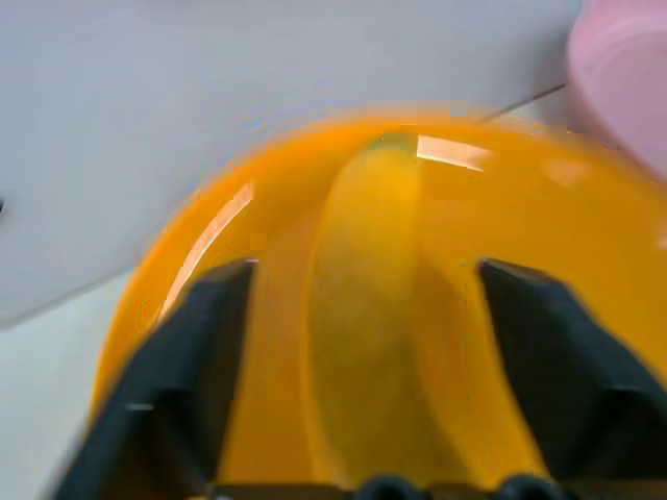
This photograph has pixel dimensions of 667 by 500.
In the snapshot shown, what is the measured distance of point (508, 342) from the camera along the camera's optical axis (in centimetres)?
9.2

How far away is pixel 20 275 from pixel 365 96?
0.569 feet

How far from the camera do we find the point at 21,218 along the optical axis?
17.7cm

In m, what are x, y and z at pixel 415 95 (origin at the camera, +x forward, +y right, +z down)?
(0.210, 0.042, -0.080)

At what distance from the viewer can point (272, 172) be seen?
0.15 metres

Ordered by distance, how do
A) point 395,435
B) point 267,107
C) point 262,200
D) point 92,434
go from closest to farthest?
point 92,434
point 395,435
point 262,200
point 267,107

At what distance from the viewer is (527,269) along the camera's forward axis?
0.09 meters

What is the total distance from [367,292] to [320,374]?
0.03 meters

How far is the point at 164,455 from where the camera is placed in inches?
2.68

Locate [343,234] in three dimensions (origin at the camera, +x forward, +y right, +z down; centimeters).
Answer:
(11.7, 0.3, -0.5)

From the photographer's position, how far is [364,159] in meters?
0.13

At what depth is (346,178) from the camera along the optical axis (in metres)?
0.12

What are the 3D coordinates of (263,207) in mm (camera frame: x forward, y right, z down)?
(144, -24, -15)

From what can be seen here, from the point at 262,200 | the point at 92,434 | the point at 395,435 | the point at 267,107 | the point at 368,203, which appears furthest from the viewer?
the point at 267,107

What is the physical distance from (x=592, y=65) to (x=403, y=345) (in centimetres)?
17.5

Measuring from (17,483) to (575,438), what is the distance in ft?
0.48

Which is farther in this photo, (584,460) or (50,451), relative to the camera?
(50,451)

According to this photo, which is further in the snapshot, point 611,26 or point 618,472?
point 611,26

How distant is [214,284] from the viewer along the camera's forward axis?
80 millimetres

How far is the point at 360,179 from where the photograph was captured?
12.6 cm

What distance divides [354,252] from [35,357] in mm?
118

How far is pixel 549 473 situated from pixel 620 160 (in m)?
0.14

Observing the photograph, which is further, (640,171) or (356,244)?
(640,171)
